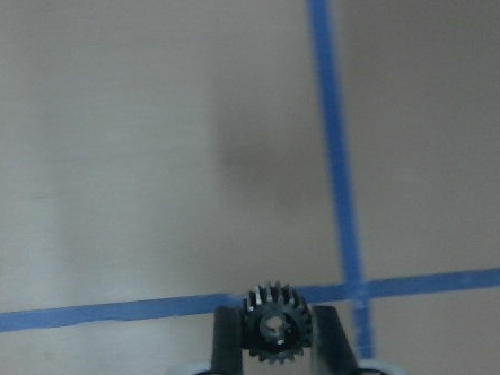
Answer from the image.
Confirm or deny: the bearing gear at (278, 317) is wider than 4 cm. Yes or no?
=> no
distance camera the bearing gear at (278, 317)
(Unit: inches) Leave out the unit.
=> 6.1
